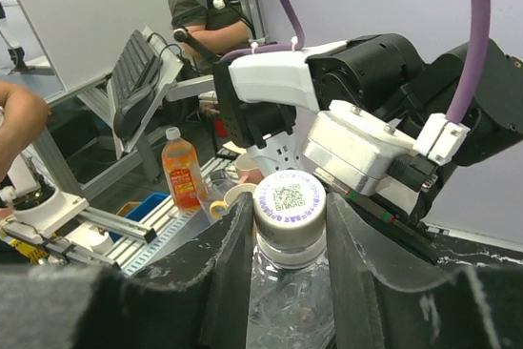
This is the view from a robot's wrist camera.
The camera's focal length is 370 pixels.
To reach the white cap at x=290, y=196, does the bottle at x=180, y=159 need to go left or right, judging by the image? Answer: right
Is the gripper opening of 5 centimetres wide enough to fit around the bottle? Yes or no? Answer: no
Does the white cap at x=290, y=196 lie farther from the camera than the bottle, or closer to it? Answer: closer
